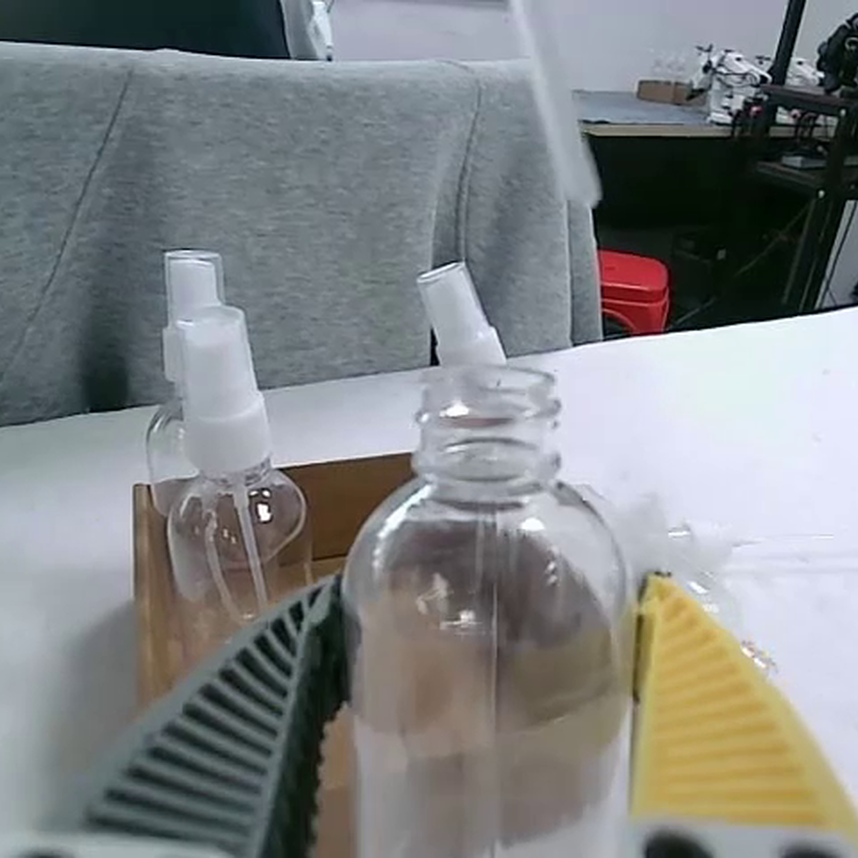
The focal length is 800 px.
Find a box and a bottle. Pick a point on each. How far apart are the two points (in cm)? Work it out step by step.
Box: pixel (342, 490), depth ≈ 38.4 cm
Bottle: pixel (488, 612), depth ≈ 10.9 cm
Gap in the image plane ≈ 5.4 cm
Depth gap = 38.4 − 10.9 = 27.5 cm
Straight-line distance = √(gap in the image plane² + depth gap²) = √(5.4² + 27.5²) = 28.0 cm
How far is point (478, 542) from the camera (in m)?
0.110
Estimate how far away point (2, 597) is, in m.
0.378
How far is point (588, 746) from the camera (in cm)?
11.2
